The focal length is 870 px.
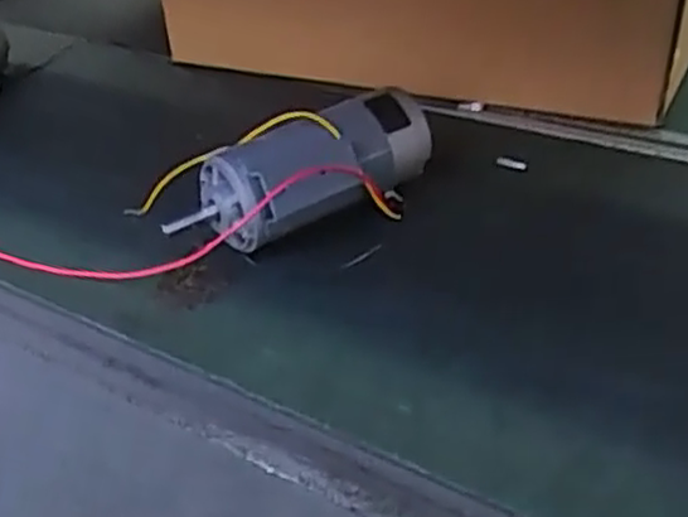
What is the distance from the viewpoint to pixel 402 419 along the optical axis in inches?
21.42

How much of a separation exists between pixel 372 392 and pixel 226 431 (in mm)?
97

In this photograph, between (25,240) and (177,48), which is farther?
(177,48)

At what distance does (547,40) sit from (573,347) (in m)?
0.431

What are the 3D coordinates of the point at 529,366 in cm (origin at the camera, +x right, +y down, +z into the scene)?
(11.8, 7.0, 56.8)

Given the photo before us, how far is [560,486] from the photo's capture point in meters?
0.493

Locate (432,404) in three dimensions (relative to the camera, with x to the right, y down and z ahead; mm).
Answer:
(55, 92, 551)

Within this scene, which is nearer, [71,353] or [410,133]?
[71,353]

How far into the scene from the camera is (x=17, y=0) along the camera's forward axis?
129.7cm

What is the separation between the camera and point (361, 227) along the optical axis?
0.754 m

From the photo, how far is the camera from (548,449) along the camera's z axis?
51.5 cm

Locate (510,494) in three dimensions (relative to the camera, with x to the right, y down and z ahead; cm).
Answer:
(9.2, 13.2, 48.8)

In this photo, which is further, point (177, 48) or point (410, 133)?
point (177, 48)

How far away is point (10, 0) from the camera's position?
1.266 m

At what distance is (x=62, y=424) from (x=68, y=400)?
2.4 centimetres

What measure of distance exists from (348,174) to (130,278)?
7.44 inches

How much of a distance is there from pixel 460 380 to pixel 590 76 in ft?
1.659

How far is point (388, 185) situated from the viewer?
758 millimetres

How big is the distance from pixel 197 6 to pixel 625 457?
28.45 inches

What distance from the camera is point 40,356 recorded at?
0.608 meters

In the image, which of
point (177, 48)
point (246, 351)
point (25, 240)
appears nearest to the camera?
point (246, 351)

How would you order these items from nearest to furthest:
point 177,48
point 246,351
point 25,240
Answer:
point 246,351 < point 25,240 < point 177,48

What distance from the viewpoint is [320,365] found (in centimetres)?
58.8
